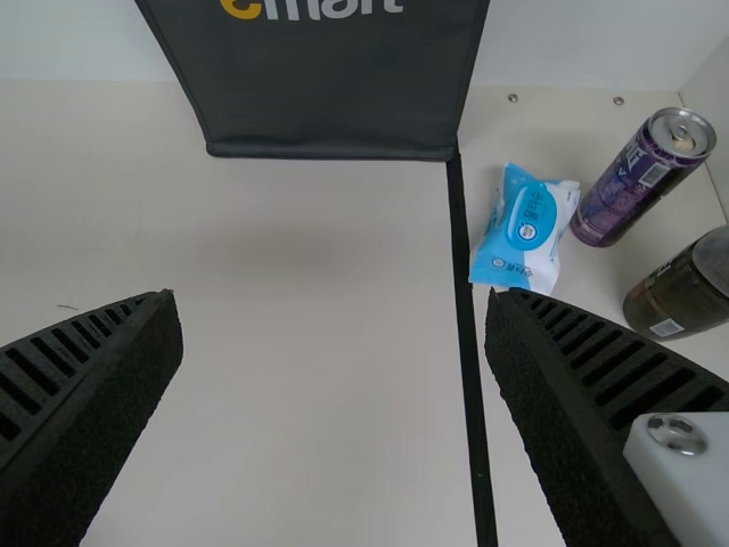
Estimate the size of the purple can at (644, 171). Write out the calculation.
Physical span ≈ 15.8 cm
Edge pixels: (578, 238), (700, 116)
Span in the image = √((700 - 578)² + (238 - 116)²) = 173 px
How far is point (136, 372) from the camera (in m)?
0.09
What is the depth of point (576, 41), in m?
0.54
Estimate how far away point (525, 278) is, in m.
0.44
